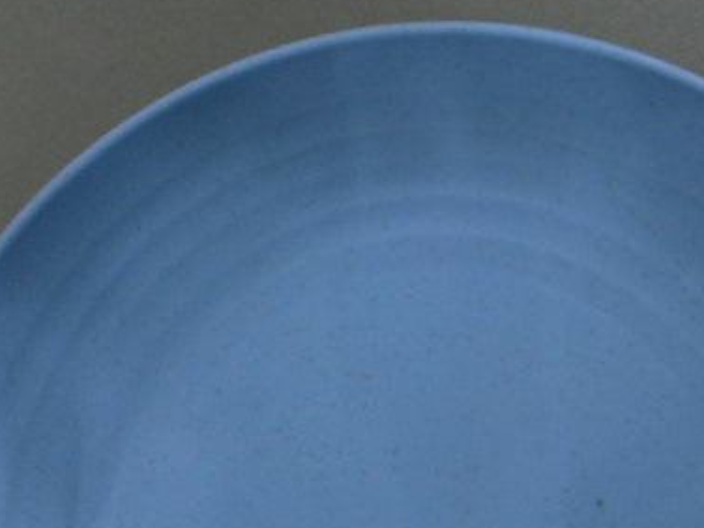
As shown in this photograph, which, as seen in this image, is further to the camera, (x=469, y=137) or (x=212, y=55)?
(x=212, y=55)

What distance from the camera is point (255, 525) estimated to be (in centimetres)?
19.2

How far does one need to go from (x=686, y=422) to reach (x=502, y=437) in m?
0.038

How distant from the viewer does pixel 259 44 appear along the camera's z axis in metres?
0.207

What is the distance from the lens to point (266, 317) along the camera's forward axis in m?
0.196

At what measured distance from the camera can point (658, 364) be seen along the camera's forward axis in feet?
0.587

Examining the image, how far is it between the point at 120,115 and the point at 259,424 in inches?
3.21

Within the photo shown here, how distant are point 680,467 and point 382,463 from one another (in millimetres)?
62

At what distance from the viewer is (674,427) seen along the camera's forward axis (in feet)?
0.581

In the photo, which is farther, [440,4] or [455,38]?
[440,4]

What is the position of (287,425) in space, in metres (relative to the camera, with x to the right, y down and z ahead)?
(-0.014, 0.035, 0.192)

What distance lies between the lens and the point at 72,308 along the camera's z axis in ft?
0.627

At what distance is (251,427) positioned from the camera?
0.194m

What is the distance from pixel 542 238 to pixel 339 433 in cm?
6.1

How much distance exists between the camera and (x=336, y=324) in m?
0.192

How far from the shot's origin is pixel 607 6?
0.627 feet

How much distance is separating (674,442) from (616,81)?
0.247 feet

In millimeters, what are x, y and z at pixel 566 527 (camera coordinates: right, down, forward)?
(45, 55, 179)

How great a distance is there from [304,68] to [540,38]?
47 mm

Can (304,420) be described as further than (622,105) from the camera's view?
Yes

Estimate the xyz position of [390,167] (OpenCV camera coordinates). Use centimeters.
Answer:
(0.8, -2.1, 18.7)
